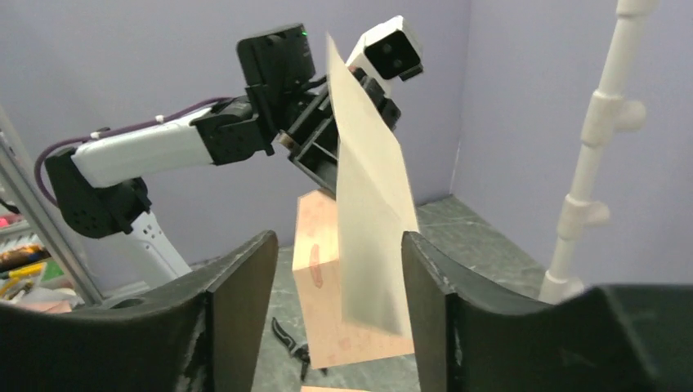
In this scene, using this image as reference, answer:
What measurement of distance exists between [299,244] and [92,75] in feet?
2.160

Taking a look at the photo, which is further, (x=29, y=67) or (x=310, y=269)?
(x=29, y=67)

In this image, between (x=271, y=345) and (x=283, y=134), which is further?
(x=271, y=345)

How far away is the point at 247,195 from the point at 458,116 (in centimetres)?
62.5

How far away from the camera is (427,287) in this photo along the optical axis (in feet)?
0.317

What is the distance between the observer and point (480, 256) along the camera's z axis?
2.907 ft

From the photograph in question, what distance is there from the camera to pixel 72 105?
2.218 ft

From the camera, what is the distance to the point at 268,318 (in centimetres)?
76.5

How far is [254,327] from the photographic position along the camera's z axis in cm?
11.6

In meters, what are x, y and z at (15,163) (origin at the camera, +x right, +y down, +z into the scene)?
(-0.623, -0.056, 0.647)

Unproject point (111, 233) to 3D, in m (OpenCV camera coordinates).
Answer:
(-0.324, 0.052, 0.472)

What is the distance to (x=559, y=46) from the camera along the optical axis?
0.686 m

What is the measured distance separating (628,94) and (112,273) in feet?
3.706

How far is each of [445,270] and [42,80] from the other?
33.13 inches

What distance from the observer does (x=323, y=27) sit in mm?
775

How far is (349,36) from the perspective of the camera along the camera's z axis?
804 mm

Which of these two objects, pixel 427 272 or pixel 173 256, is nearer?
pixel 427 272

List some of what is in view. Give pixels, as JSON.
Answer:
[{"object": "letter", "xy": [368, 213]}]
